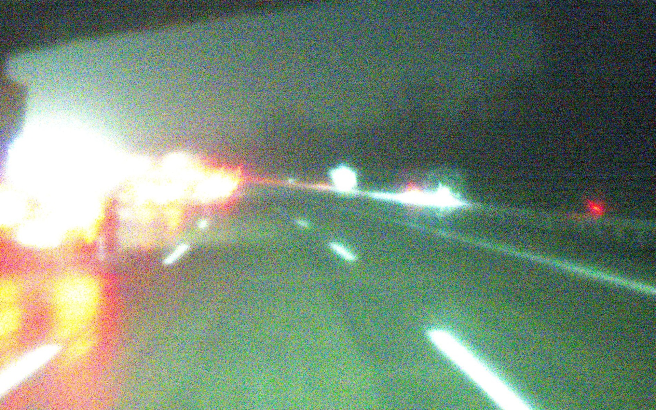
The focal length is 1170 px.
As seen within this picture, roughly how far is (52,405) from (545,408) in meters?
3.25

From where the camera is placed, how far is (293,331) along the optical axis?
38.7 ft

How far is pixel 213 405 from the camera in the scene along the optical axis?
777 cm

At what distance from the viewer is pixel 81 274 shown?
61.1 ft

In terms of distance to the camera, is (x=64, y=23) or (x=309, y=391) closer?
(x=309, y=391)

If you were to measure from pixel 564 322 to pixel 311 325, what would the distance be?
9.31 feet

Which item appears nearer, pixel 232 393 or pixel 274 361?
pixel 232 393

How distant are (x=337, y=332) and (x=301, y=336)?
41 centimetres

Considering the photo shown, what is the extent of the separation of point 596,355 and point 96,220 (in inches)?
412

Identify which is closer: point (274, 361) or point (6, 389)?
point (6, 389)

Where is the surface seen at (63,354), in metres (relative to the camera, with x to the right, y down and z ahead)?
(-2.28, 1.33, 10.17)

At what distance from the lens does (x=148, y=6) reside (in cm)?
2640

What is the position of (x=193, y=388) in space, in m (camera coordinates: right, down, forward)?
(-0.96, 1.35, 8.49)

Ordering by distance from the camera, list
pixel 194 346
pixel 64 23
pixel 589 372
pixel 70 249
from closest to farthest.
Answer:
pixel 589 372 → pixel 194 346 → pixel 70 249 → pixel 64 23

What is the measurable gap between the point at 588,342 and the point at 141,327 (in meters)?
4.48

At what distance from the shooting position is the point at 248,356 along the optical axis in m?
10.0

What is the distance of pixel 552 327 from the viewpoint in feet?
40.1

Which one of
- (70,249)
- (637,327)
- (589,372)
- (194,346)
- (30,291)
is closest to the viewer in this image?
(589,372)

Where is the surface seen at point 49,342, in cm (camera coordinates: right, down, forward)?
(-246, 126, 1042)

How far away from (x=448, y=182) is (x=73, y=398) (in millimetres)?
51973

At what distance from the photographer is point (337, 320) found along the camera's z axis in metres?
12.4

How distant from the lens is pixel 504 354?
10.1m

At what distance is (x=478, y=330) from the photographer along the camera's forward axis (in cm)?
1200
